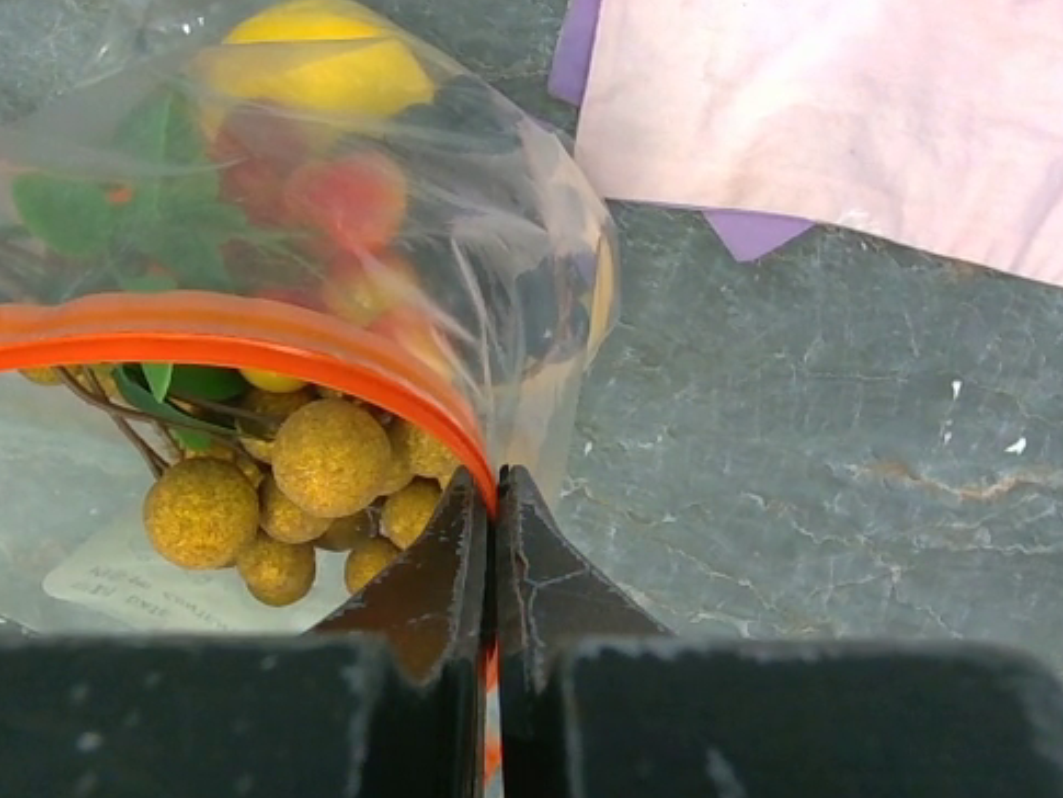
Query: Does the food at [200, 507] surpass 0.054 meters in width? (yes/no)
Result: No
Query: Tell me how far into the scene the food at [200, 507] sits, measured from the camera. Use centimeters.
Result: Roughly 20.3 centimeters
